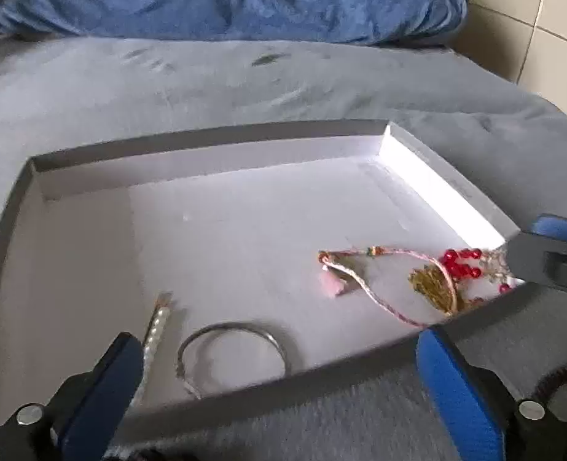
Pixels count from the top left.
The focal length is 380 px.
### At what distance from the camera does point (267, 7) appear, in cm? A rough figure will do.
Depth: 79 cm.

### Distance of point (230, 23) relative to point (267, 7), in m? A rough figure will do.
Roughly 0.10 m in a straight line.

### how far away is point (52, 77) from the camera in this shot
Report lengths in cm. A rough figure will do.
46 cm.

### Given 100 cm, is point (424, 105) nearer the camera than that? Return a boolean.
True

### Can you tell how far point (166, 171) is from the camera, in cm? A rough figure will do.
The camera is 26 cm from point (166, 171).

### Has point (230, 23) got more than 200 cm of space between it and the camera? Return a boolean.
False

